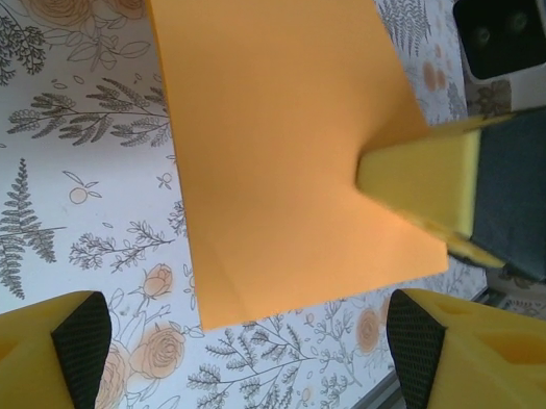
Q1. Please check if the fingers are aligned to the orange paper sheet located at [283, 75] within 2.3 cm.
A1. No

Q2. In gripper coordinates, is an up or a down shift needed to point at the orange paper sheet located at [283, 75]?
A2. Up

